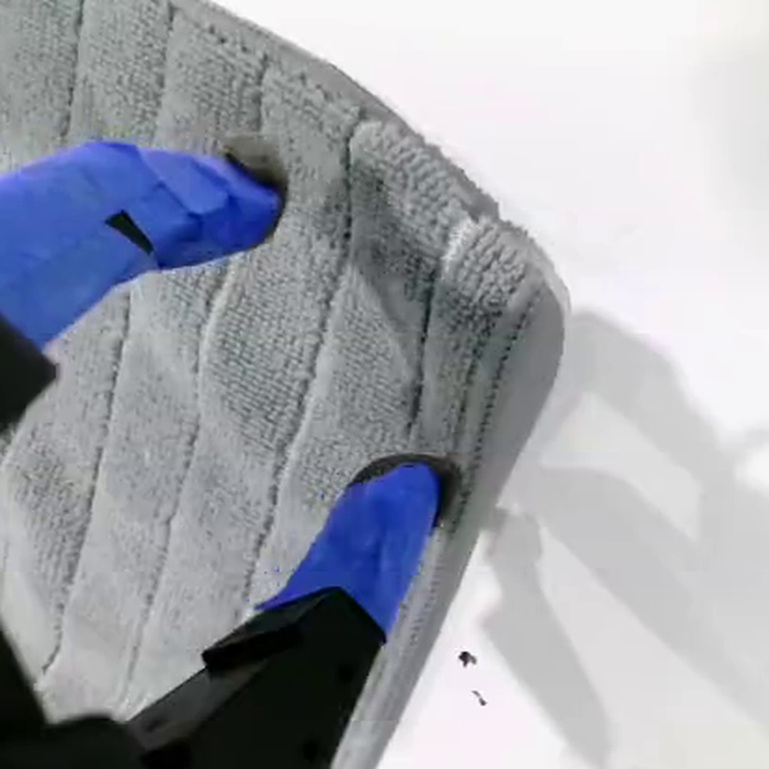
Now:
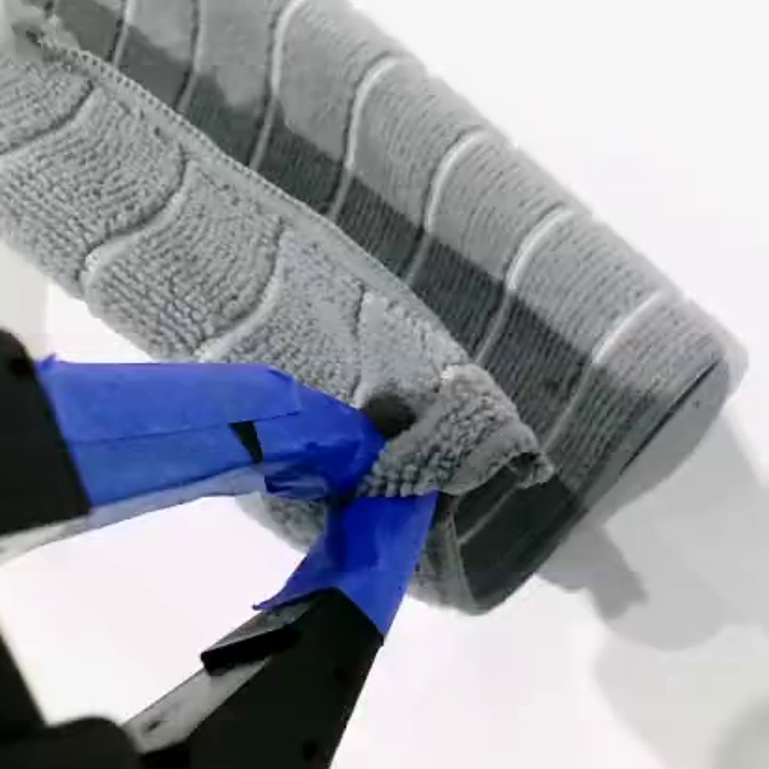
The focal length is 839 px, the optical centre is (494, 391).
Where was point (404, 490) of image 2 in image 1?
moved
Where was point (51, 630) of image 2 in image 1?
out of view
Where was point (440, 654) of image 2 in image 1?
out of view
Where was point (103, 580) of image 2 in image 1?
out of view
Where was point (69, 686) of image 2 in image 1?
out of view
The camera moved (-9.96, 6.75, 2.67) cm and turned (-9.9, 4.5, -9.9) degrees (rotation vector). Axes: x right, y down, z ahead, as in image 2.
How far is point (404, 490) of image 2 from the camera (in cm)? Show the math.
In image 1: it moved, so can't triangulate
Estimated depth ≈ 12.9 cm
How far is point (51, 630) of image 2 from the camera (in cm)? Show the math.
In image 1: out of view, so can't triangulate
Estimated depth ≈ 26.4 cm
